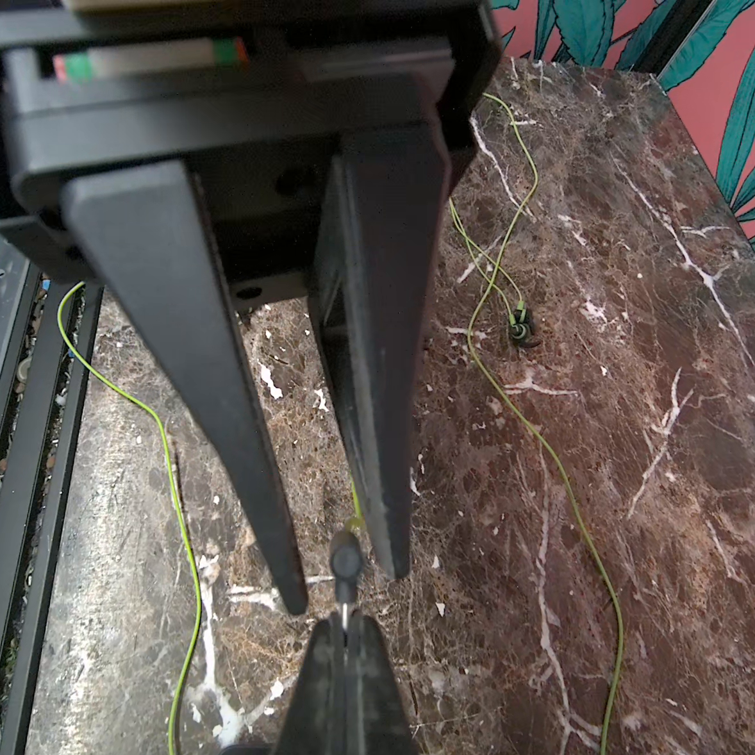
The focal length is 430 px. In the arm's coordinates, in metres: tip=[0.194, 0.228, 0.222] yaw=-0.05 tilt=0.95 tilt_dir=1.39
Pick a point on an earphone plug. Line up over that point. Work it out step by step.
Earphone plug: at (345, 559)
Spot straight below the gripper: (280, 636)
Offset right in the image ≈ -0.003 m
Offset up in the image ≈ 0.014 m
Image right, in the arm's axes = (cos(yaw), sin(yaw)) = (cos(-0.05), sin(-0.05)) = (0.999, -0.050)
Image up, in the arm's axes = (-sin(yaw), cos(yaw)) = (0.050, 0.999)
Move = offset right × image right + offset up × image up = -0.003 × (0.999, -0.050) + 0.014 × (0.050, 0.999) = (-0.002, 0.014) m
New position = tip + move = (0.194, 0.228) + (-0.002, 0.014) = (0.192, 0.242) m
Length of the move = √((-0.002)² + 0.014²) = 0.014 m
Lined up to begin with (within 0.02 m)? 0.014 < 0.02, so yes
